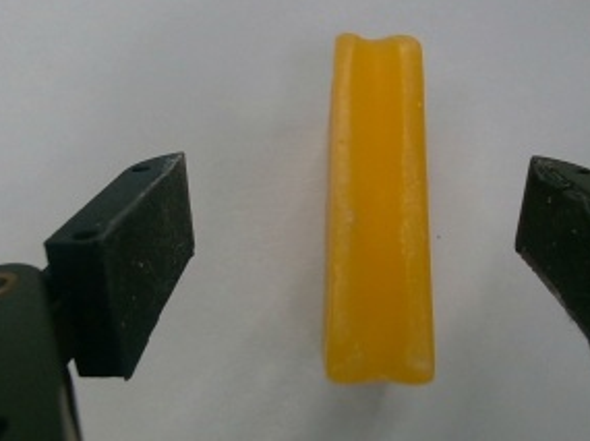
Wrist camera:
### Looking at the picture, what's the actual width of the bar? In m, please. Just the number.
0.029

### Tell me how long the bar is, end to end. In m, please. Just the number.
0.104

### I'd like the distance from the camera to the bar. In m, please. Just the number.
0.130

